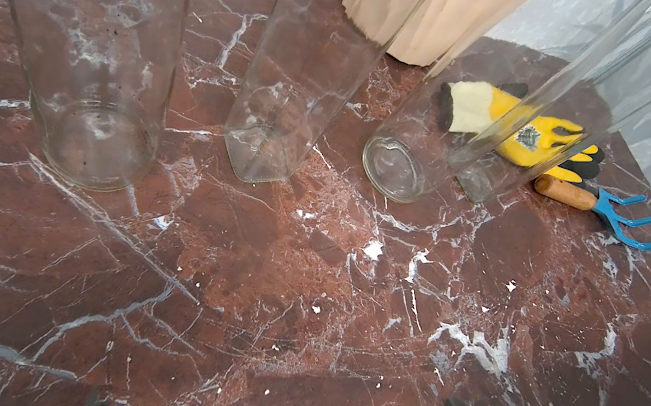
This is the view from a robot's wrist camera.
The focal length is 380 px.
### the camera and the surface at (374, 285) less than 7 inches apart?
Nope.

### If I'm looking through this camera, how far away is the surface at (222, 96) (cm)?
Close to 31.7 centimeters.

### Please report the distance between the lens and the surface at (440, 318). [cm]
That's 33.1 centimeters.

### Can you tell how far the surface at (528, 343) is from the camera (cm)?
Roughly 37.0 centimeters.

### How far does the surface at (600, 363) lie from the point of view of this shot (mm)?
It's about 409 millimeters away.

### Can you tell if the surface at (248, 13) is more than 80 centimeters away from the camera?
Nope.

